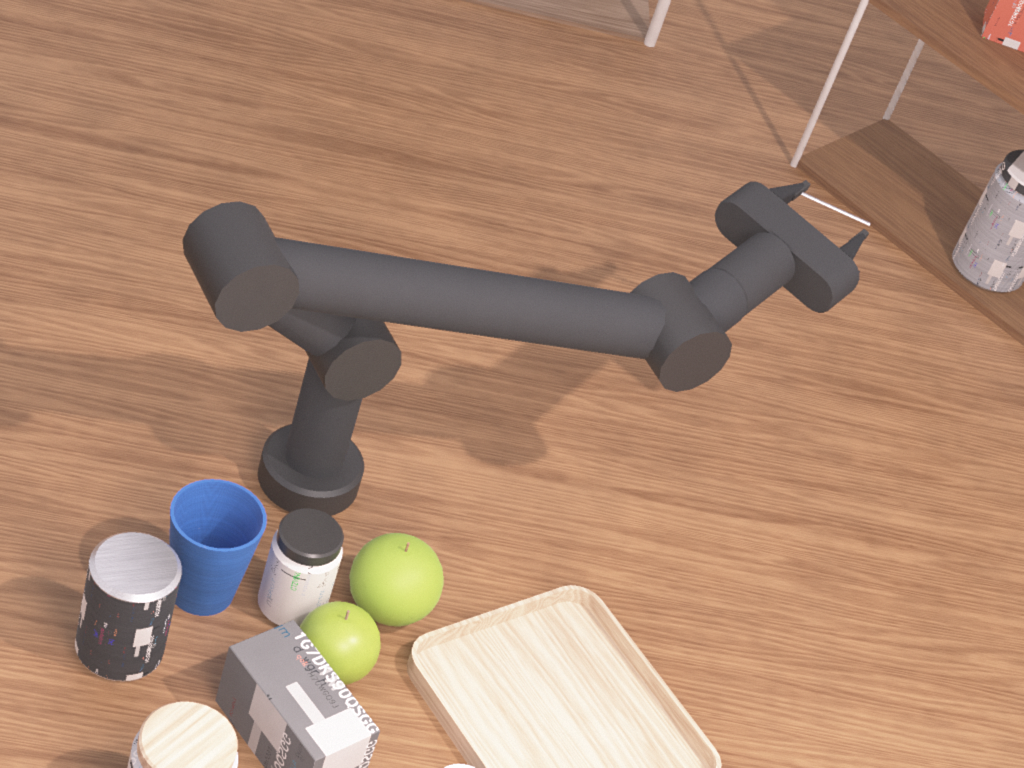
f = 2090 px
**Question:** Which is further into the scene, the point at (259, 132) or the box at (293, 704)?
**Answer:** The point at (259, 132).

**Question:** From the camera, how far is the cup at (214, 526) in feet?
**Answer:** About 5.9 ft.

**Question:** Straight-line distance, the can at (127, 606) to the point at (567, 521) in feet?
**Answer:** About 1.6 ft.

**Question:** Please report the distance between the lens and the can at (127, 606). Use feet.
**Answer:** About 5.4 ft.

